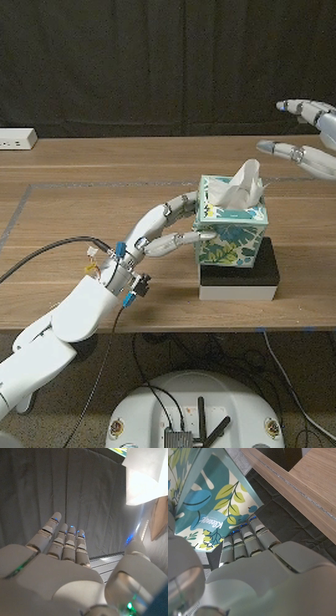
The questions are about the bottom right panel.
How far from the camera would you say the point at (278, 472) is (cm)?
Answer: 49.1 centimetres
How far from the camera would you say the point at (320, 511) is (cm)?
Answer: 42.4 centimetres
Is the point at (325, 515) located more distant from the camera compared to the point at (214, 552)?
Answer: no
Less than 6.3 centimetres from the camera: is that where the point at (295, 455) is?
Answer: no
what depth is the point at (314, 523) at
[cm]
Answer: 60.5 centimetres
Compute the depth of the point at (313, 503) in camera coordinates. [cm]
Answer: 41.9 centimetres
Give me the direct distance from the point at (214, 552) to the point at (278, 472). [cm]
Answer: 77.4 centimetres
